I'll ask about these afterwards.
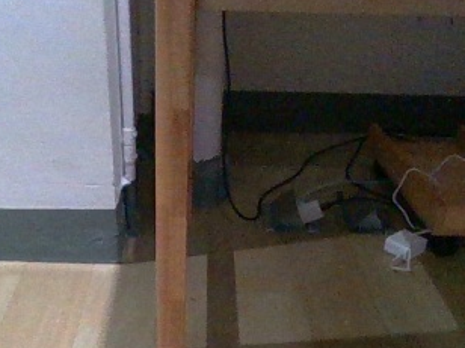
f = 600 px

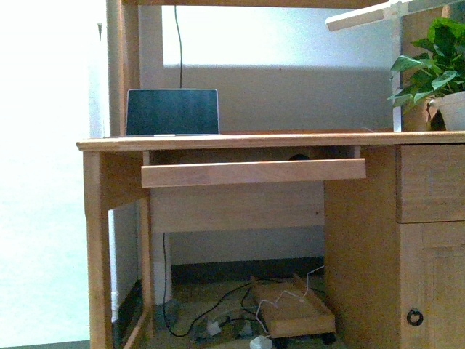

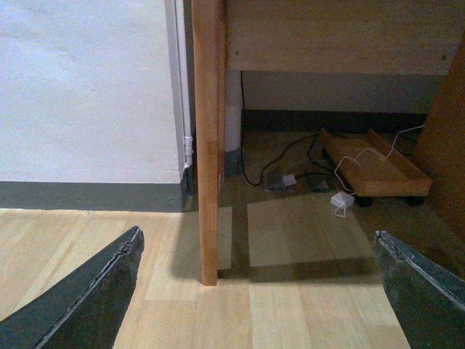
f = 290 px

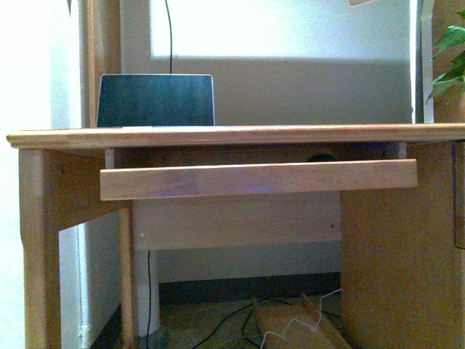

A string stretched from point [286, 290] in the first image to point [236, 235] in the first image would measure 191 millimetres.
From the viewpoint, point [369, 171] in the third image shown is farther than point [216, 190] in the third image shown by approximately 449 millimetres.
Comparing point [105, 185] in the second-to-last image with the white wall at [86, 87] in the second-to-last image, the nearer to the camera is the white wall at [86, 87] in the second-to-last image.
